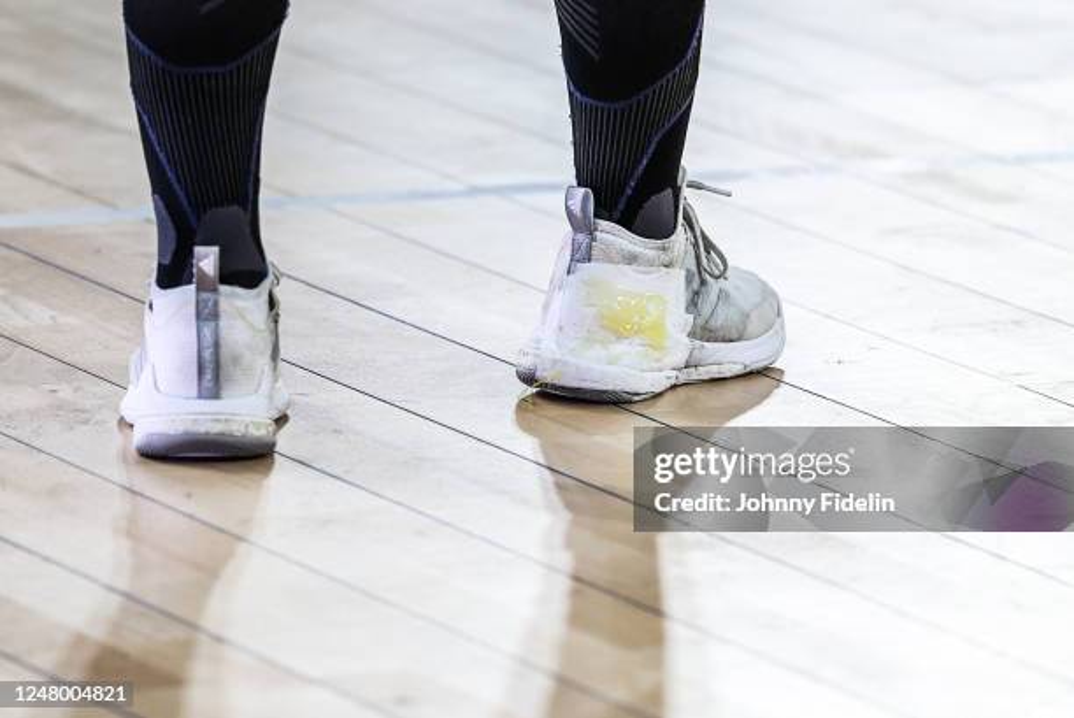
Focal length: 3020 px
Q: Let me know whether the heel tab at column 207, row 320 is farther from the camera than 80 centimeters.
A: yes
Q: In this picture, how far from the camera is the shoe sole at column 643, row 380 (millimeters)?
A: ~2043 millimeters
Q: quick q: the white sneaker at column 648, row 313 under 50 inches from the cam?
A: no
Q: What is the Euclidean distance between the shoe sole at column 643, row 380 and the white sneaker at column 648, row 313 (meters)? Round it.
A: ~0.05 meters
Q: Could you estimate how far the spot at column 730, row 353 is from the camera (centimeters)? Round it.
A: ~210 centimeters
